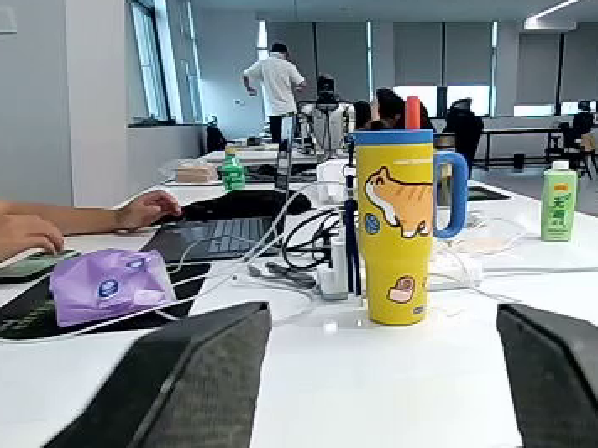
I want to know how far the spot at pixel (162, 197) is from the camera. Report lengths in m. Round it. 1.16 meters
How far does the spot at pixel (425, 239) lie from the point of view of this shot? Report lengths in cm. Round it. 53 centimeters
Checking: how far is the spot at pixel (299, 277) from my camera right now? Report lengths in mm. 722 millimeters
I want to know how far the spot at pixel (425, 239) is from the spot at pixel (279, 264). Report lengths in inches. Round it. 14 inches
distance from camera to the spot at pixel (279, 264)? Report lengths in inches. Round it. 33 inches
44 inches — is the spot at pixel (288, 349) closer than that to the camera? yes
